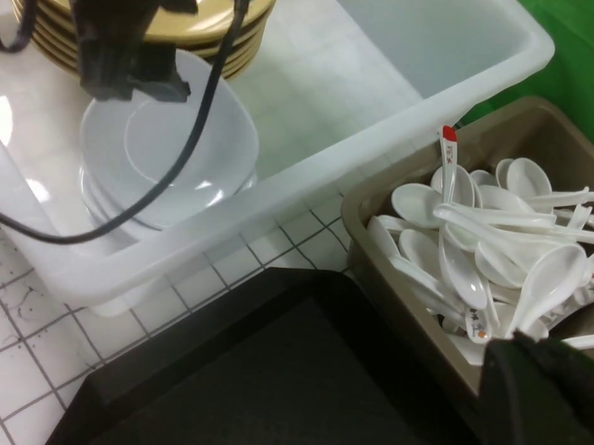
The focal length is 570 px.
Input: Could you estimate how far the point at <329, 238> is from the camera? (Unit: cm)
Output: 57.1 cm.
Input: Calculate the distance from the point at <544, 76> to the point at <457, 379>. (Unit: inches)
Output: 14.1 in.
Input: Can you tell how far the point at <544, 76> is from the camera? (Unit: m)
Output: 0.622 m.
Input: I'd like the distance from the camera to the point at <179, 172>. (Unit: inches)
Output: 18.7 in.
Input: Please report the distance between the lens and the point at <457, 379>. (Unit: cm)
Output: 45.2 cm.
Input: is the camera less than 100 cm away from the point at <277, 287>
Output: Yes.
